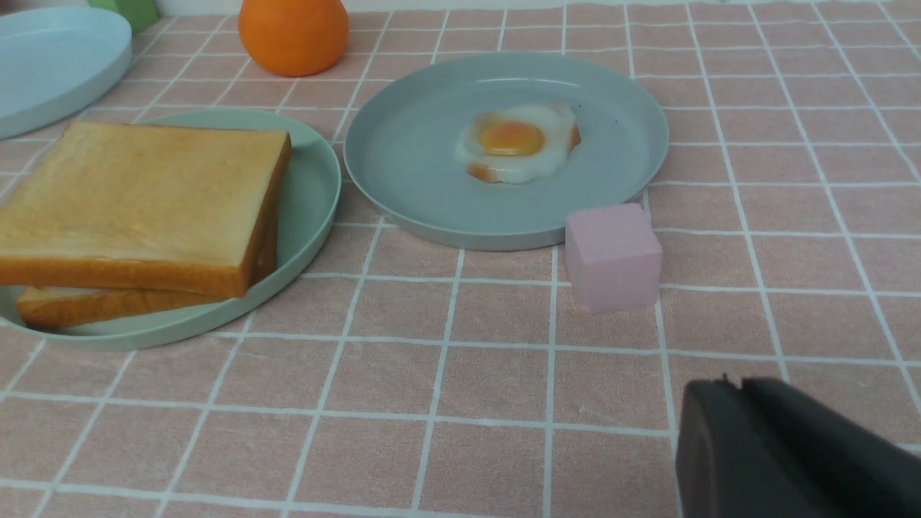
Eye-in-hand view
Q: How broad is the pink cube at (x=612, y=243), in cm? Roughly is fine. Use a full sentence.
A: A gripper closing on the pink cube at (x=612, y=243) needs an opening of about 4 centimetres.
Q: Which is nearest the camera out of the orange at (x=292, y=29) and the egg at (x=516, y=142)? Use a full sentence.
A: Looking at the orange at (x=292, y=29) and the egg at (x=516, y=142), the camera sits closer to the egg.
